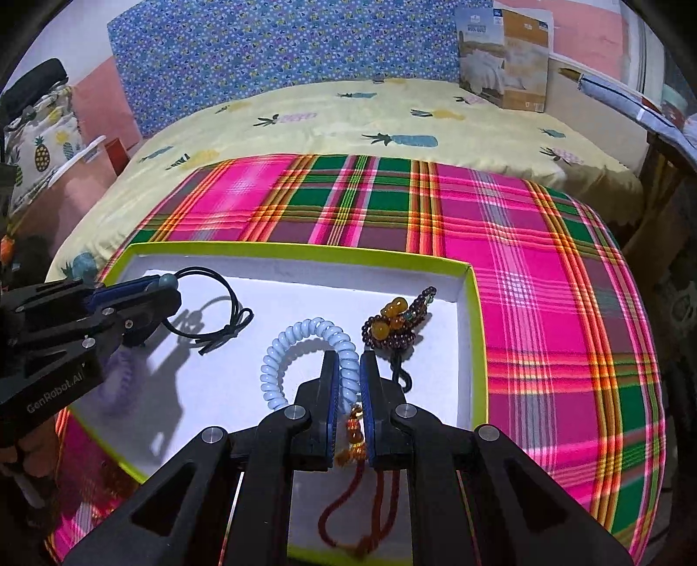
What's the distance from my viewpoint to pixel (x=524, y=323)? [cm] Approx. 14.9cm
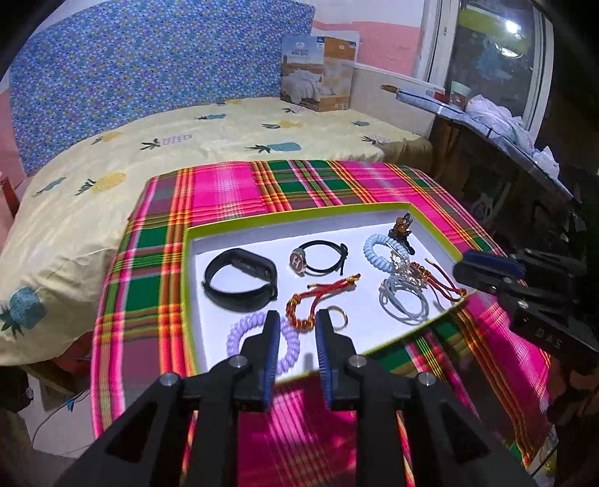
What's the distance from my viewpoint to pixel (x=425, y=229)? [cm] Approx. 26.6cm
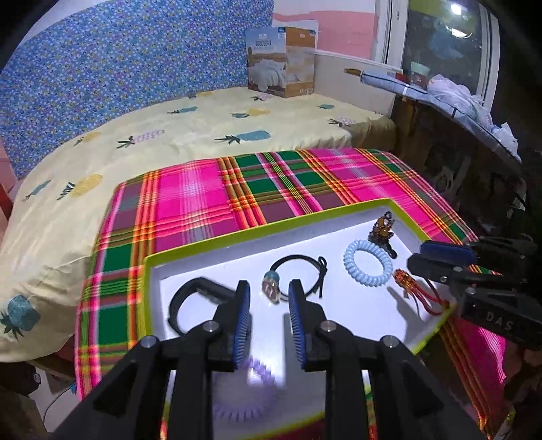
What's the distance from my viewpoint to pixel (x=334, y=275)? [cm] Approx. 18.7cm
